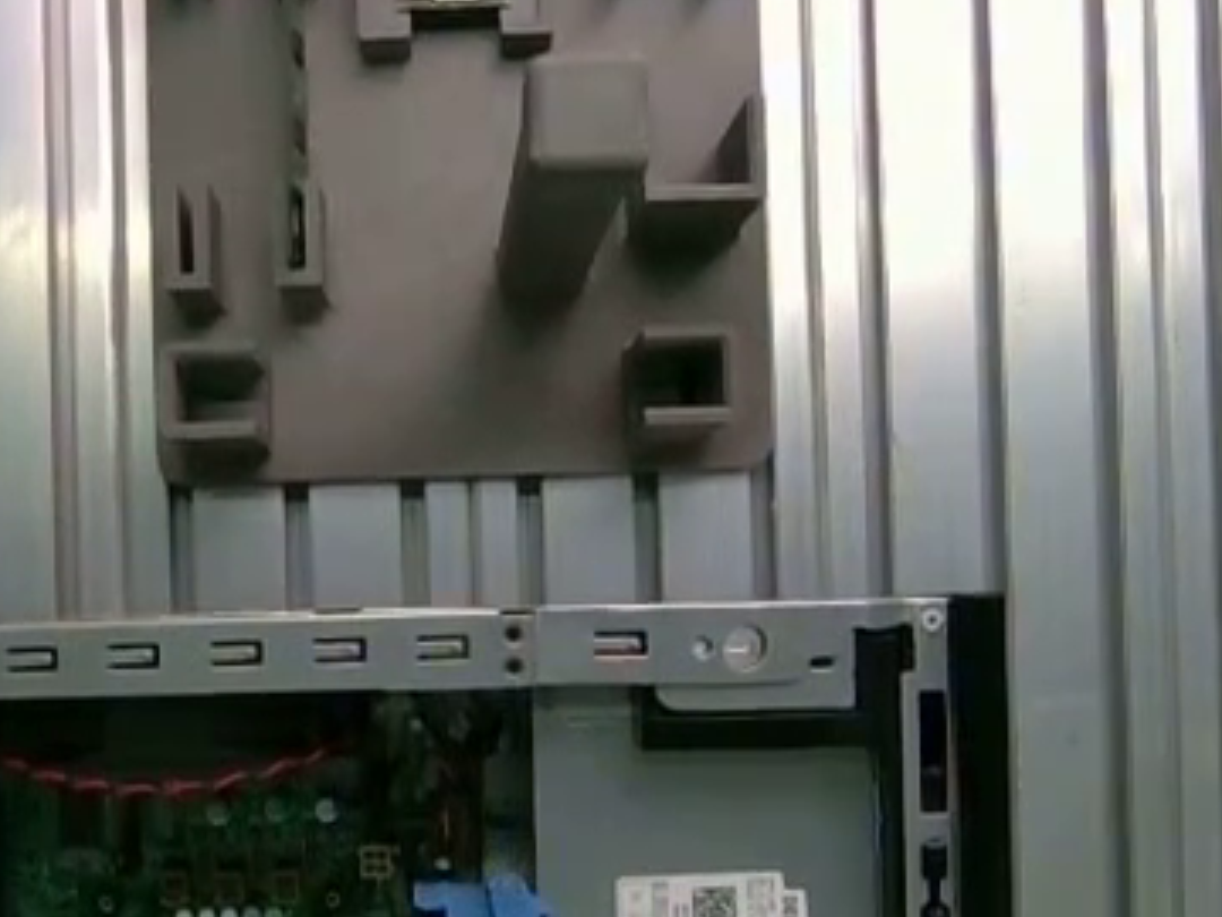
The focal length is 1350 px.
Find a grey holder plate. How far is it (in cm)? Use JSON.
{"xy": [412, 286], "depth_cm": 45.1}
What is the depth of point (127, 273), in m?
0.46
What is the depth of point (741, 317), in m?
0.45
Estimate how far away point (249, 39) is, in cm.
45.1
